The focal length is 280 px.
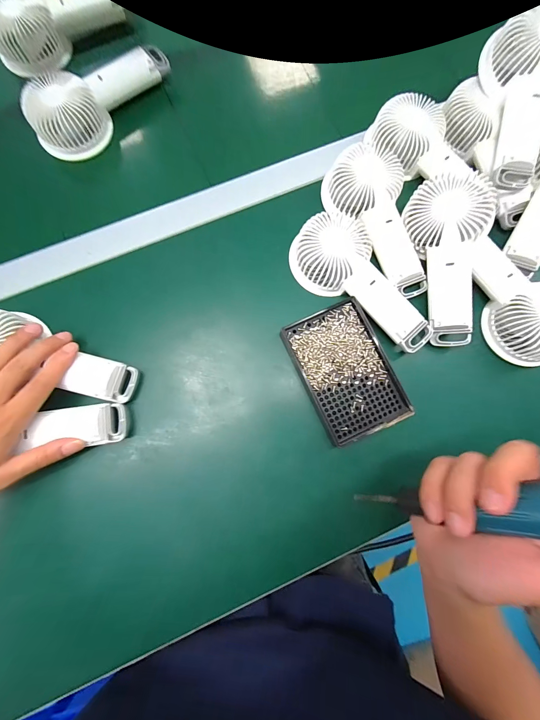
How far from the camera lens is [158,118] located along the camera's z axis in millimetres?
375

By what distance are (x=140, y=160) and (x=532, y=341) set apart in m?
0.523

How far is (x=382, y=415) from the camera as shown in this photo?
0.297 meters

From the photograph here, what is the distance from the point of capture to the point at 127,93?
34.7 cm

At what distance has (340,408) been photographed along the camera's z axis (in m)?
0.296

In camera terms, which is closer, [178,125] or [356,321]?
[356,321]

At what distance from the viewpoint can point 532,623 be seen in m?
0.871

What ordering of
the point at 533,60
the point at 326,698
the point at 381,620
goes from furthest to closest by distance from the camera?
1. the point at 381,620
2. the point at 533,60
3. the point at 326,698

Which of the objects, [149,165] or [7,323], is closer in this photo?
[7,323]

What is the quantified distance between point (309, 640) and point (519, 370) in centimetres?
37.1

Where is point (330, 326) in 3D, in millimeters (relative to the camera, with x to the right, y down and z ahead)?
(66, -36, 305)

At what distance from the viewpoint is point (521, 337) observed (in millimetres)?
296

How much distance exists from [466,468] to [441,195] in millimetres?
265

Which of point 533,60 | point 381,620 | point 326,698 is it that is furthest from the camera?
point 381,620

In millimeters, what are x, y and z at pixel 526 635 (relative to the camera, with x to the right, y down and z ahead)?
(814, 875, 893)

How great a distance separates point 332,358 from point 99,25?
1.729ft

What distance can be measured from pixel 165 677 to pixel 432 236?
19.71 inches

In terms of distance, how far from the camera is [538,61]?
282 millimetres

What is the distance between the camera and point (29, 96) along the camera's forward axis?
320 mm

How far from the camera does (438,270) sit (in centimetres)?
30.3

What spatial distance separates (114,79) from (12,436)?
41.3 cm

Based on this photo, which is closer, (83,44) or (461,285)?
(461,285)

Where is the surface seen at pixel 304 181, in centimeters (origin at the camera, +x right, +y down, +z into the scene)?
(4.3, -21.9, 34.4)
